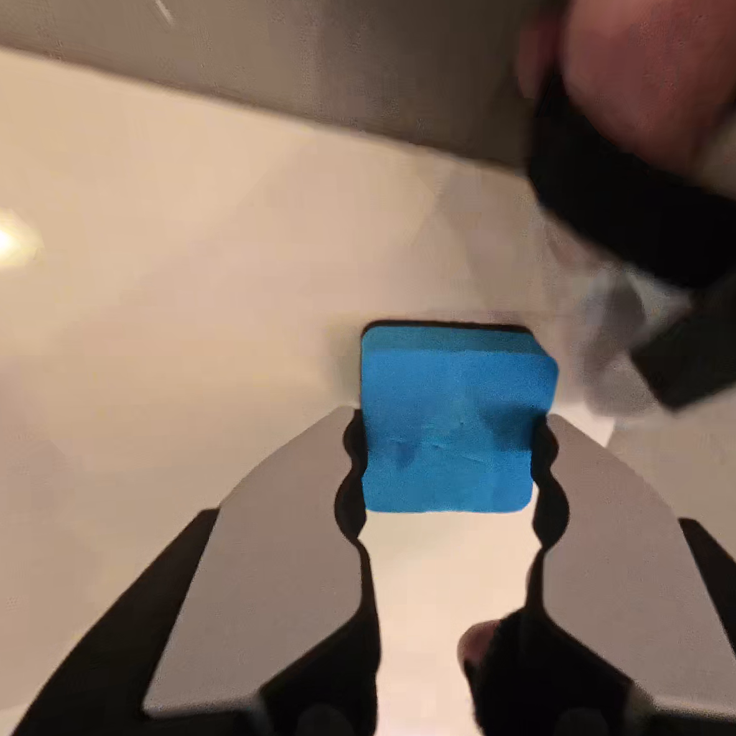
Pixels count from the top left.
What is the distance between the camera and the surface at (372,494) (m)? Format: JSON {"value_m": 0.137}
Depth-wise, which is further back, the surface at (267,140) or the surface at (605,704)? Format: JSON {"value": "surface at (267,140)"}
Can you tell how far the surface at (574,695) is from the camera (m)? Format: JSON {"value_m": 0.059}
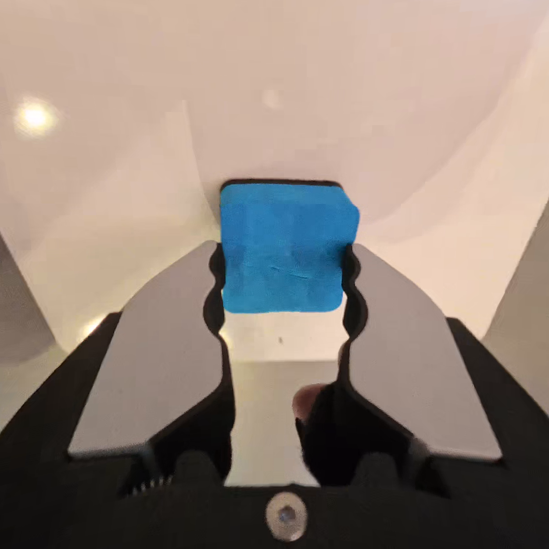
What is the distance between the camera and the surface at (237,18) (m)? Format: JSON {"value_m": 0.108}
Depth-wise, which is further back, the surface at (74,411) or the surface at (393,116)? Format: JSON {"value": "surface at (393,116)"}
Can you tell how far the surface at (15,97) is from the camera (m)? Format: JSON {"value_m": 0.122}
